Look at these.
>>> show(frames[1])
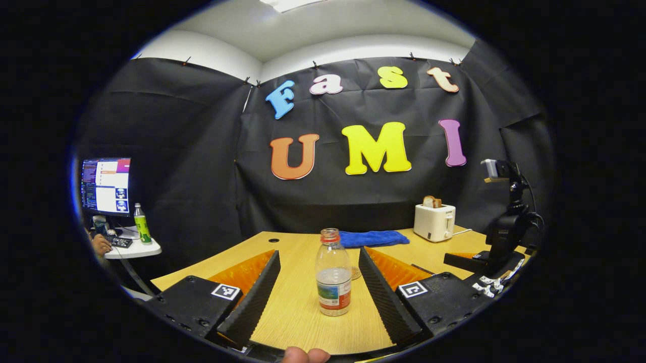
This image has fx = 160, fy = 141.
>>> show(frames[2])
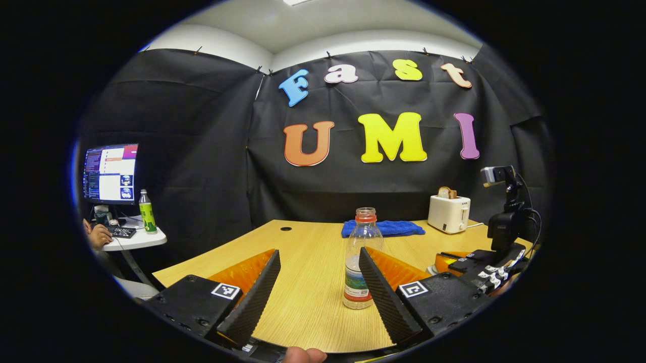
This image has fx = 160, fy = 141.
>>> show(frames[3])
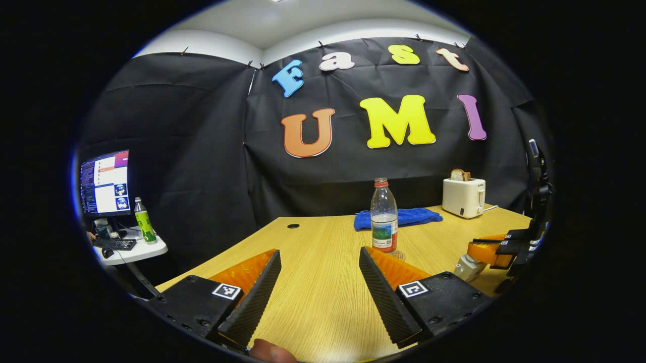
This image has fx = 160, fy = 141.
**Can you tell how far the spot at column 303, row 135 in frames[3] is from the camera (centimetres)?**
74.0

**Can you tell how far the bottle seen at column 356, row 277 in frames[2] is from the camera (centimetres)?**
18.0

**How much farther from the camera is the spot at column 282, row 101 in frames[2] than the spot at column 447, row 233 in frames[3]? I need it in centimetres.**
54.2

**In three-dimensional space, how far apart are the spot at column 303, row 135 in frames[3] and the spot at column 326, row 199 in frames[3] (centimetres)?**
36.3

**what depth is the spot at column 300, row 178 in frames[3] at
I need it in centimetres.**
74.0

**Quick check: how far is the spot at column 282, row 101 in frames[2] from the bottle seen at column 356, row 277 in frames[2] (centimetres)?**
107.8

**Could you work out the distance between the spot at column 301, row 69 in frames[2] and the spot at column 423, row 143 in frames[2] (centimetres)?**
99.7

